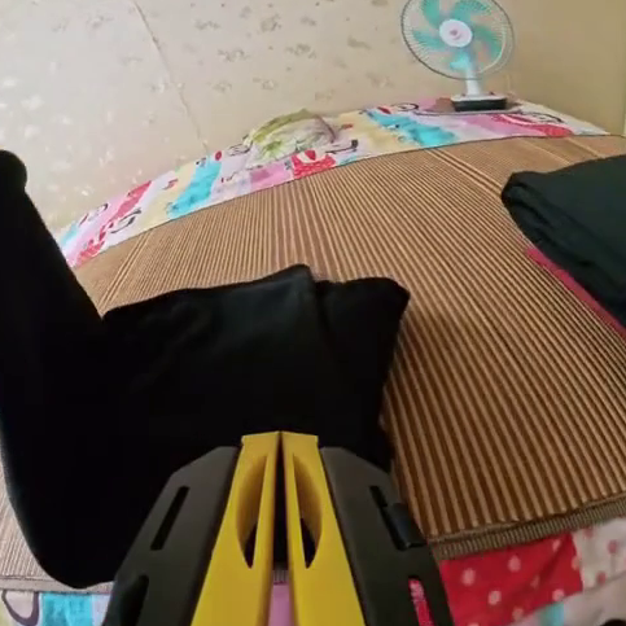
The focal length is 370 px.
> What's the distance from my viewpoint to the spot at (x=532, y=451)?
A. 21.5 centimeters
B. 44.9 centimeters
A
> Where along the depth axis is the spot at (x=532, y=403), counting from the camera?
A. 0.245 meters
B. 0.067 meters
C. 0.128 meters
A
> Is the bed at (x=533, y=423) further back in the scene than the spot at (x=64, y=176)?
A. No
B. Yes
A
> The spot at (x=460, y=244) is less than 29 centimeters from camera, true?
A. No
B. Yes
A
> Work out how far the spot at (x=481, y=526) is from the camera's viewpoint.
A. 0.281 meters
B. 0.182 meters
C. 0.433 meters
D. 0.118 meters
B
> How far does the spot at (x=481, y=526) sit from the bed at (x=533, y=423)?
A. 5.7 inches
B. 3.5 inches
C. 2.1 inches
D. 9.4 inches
B
